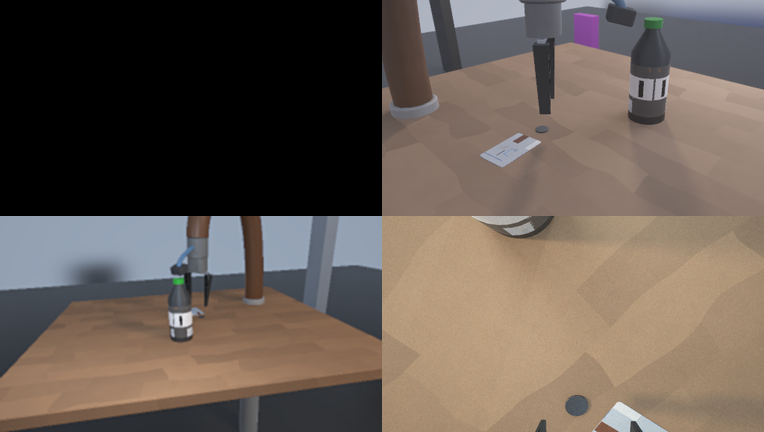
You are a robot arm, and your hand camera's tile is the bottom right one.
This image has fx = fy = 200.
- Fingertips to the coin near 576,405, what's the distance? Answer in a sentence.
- From the fingertips, the distance to the coin near 576,405 comes to 49 millimetres.
